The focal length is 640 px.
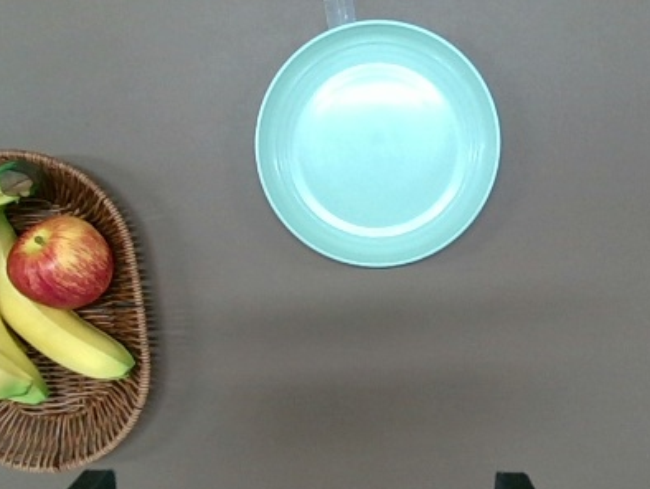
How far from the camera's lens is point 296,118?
533 millimetres

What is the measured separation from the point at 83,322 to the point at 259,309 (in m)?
0.149

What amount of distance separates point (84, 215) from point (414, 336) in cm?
30.1

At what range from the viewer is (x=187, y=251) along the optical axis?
0.564m

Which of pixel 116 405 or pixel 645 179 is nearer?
pixel 645 179

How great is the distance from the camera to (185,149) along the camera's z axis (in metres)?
0.553

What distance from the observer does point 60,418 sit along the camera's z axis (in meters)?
0.587

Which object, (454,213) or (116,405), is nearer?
(454,213)

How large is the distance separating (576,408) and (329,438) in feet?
0.726

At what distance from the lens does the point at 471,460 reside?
1.865 feet

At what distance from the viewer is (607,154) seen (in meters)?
0.526

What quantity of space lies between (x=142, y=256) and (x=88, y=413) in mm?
150

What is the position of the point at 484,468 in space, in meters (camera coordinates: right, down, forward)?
(0.143, 0.201, 0.569)

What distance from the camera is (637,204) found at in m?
0.529

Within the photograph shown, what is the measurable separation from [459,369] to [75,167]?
37.8 centimetres

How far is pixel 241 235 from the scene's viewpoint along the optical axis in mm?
559

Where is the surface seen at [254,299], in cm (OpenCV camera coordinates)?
(-6.1, 4.9, 56.5)

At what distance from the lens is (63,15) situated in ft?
1.793

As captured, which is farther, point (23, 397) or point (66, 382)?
point (66, 382)

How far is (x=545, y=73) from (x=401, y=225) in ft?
0.567

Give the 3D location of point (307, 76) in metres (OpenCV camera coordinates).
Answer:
(-0.014, -0.137, 0.526)
